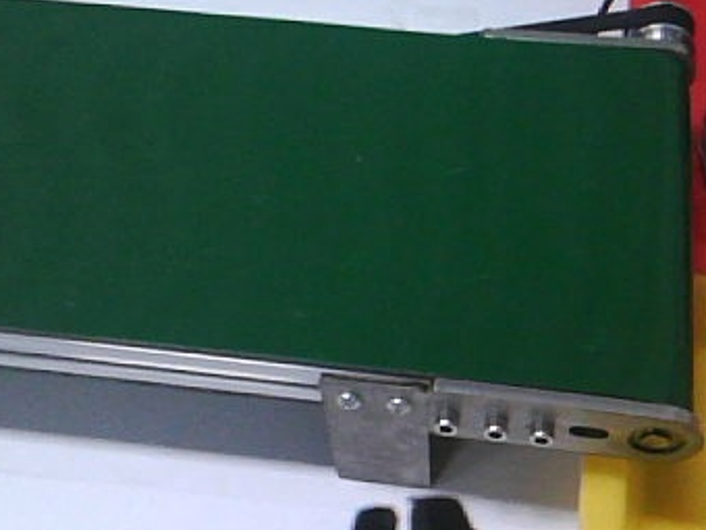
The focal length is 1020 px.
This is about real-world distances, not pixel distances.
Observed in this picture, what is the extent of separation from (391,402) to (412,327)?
24 millimetres

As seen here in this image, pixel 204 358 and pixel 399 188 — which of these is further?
pixel 399 188

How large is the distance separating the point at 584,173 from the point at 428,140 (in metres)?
0.06

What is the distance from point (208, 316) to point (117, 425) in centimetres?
8.5

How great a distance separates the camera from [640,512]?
1.129ft

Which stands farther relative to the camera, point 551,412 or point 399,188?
point 399,188

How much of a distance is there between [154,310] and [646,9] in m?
0.22

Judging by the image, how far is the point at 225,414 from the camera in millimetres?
380

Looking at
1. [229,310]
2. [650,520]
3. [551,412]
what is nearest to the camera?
[551,412]

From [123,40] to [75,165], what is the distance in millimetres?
62

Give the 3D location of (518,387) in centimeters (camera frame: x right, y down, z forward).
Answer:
(4.9, 3.6, 29.9)

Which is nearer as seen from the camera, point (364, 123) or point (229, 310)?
point (229, 310)

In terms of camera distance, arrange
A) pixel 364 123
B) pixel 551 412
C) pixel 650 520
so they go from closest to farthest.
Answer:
1. pixel 551 412
2. pixel 650 520
3. pixel 364 123

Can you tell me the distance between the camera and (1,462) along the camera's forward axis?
37.4 cm

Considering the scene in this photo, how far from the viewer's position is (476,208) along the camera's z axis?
1.117ft

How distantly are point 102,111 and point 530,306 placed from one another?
171mm

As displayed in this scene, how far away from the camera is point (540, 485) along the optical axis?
1.166 feet

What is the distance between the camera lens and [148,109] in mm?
376

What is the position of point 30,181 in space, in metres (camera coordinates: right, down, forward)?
(-0.110, -0.028, 0.358)

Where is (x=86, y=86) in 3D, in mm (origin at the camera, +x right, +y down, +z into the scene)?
(-97, -65, 384)

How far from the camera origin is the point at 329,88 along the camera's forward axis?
377mm

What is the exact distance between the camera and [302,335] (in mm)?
314

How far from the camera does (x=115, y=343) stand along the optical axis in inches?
12.50
